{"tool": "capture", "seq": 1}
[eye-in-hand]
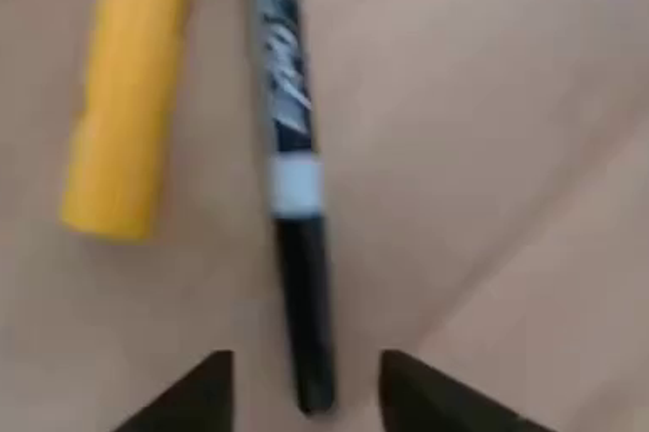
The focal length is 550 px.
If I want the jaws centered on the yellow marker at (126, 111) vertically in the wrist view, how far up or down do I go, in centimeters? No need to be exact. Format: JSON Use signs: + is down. {"down_cm": -5}
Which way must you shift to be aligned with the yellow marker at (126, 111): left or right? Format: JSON {"estimate": "left"}
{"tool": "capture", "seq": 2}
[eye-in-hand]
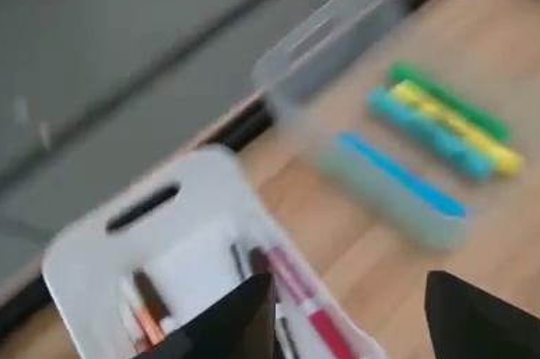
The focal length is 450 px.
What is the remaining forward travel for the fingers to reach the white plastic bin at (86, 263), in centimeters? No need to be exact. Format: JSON {"estimate_cm": 18}
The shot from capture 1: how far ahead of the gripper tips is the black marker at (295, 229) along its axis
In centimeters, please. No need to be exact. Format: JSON {"estimate_cm": 2}
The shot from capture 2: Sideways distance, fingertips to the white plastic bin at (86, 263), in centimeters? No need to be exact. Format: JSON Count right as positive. {"right_cm": -16}
